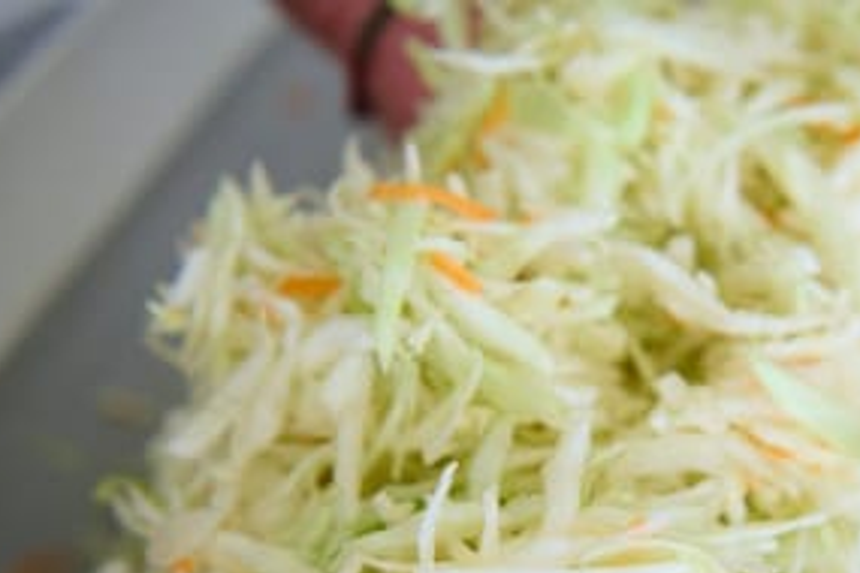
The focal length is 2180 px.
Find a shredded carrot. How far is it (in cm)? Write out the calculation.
Position in the image: (433, 200)
Edges: (375, 188), (496, 215)
Size in the image = √((496 − 375)² + (215 − 188)²) = 124 px
Physical size ≈ 2.4 cm
Distance = focal length × physical size / size in the image = 2180 × 2.4 / 124 = 42.2 cm
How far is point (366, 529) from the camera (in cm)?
40.1
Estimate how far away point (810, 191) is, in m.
0.452
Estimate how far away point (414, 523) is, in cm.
39.3
